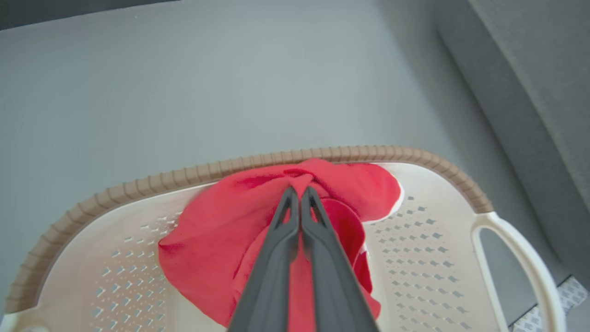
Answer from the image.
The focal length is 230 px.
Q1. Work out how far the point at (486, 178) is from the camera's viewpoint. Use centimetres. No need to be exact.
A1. about 34 cm

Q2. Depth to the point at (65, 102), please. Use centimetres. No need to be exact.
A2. about 29 cm

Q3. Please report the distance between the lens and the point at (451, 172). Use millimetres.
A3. about 151 mm

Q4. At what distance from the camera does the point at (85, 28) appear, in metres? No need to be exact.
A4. about 0.32 m

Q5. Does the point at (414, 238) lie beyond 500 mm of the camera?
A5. nope

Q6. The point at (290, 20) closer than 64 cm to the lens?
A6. yep

